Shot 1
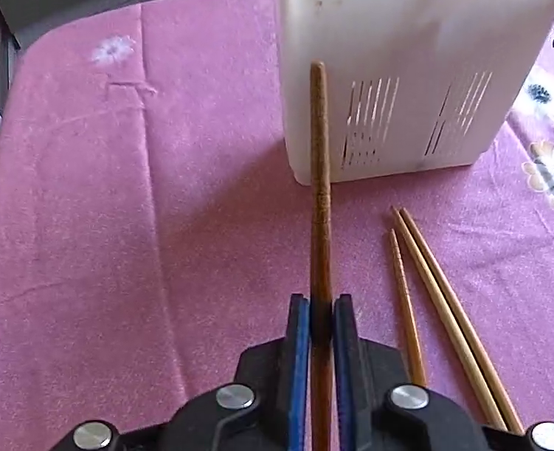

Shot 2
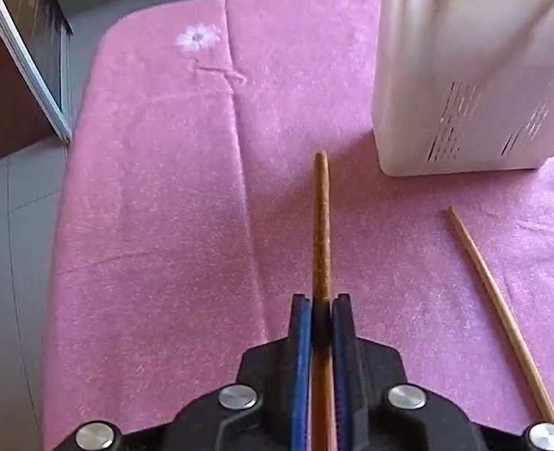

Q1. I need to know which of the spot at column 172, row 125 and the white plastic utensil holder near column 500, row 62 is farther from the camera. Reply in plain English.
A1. Between the spot at column 172, row 125 and the white plastic utensil holder near column 500, row 62, the one lying at greater depth is the spot at column 172, row 125.

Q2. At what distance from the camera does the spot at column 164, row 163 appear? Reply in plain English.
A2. The spot at column 164, row 163 has a depth from the camera of 32.9 centimetres.

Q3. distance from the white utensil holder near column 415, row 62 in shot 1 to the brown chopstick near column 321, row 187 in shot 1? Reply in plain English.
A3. The white utensil holder near column 415, row 62 in shot 1 and the brown chopstick near column 321, row 187 in shot 1 sit about 10.4 centimetres from each other.

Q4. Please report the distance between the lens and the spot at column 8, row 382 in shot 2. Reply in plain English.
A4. Measured from the camera, the spot at column 8, row 382 in shot 2 is 96.0 centimetres away.

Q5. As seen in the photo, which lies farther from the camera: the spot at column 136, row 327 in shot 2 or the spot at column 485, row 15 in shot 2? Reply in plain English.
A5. Out of the spot at column 136, row 327 in shot 2 and the spot at column 485, row 15 in shot 2, the one further from the camera is the spot at column 136, row 327 in shot 2.

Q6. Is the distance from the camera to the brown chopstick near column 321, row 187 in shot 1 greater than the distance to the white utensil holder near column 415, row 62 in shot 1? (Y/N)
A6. N

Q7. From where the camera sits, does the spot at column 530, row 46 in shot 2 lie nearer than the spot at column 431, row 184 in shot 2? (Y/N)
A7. Y

